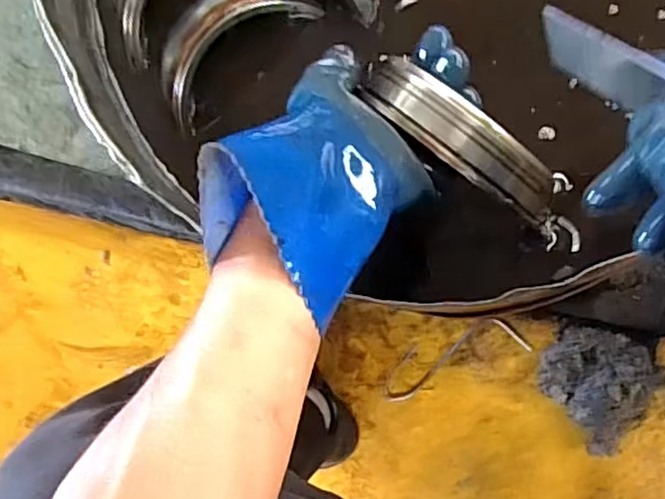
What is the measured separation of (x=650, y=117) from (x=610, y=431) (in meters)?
0.545

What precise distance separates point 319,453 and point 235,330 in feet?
1.244

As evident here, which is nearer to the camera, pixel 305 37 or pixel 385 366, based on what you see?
pixel 305 37

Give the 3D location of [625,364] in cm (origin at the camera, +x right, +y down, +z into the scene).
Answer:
(36.7, 14.4, 71.6)

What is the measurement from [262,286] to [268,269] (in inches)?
0.41

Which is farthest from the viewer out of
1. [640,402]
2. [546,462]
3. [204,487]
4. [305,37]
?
[546,462]

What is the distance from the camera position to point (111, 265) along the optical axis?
0.938 m

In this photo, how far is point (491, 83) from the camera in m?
0.489

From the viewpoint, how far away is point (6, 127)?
93.1 cm

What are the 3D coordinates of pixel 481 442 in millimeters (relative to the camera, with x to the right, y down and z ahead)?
(199, 256, 782)

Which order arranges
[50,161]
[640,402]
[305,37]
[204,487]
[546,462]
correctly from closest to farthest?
1. [204,487]
2. [305,37]
3. [640,402]
4. [546,462]
5. [50,161]

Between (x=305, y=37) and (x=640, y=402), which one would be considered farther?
(x=640, y=402)

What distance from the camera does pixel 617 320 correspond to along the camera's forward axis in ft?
2.453

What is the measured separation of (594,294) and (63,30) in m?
0.613

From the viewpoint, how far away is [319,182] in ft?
1.164

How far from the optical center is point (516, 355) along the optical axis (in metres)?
0.789

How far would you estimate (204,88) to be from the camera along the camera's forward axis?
21.44 inches

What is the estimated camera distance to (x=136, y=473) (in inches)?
11.57

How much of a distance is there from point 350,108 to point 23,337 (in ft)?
2.428

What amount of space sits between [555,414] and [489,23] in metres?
0.513

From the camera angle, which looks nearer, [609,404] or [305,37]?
[305,37]

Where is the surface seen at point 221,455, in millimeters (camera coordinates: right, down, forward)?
(-50, 100, 305)

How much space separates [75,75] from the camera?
49.8 cm
